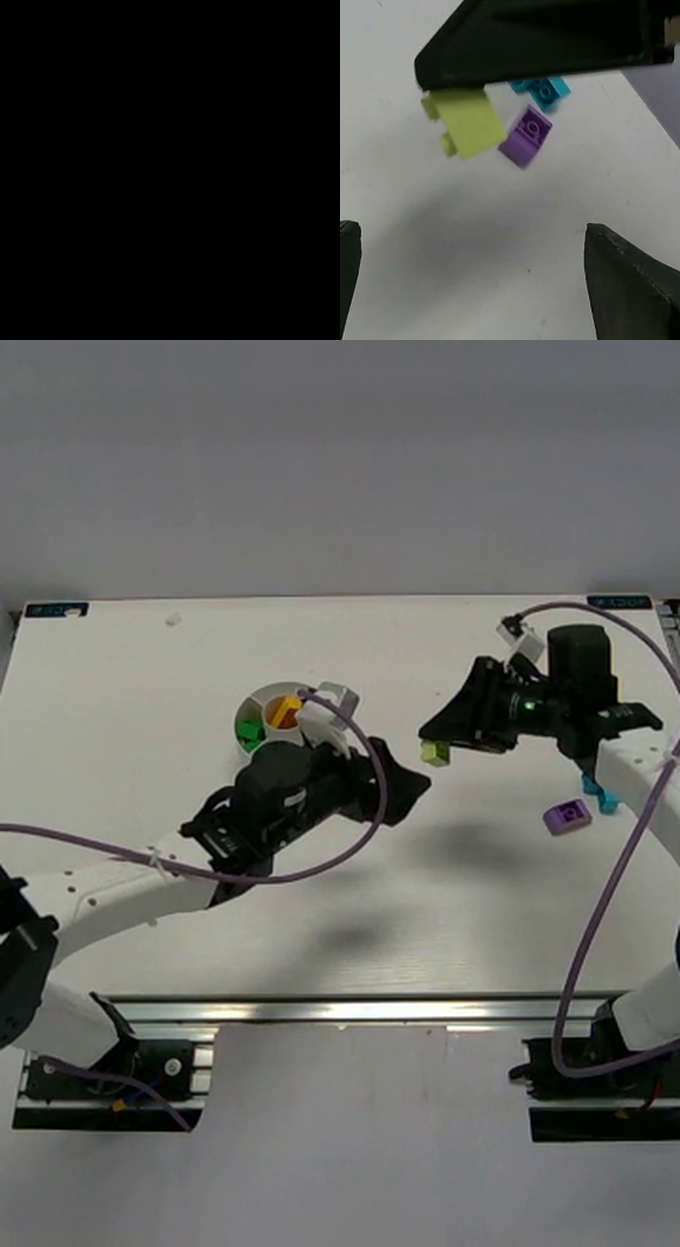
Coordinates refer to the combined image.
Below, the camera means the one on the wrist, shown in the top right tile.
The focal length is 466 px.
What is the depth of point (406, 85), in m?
0.420
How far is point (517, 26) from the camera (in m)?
0.163
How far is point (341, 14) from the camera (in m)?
0.416
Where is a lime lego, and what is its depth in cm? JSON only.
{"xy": [466, 122], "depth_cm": 17.6}
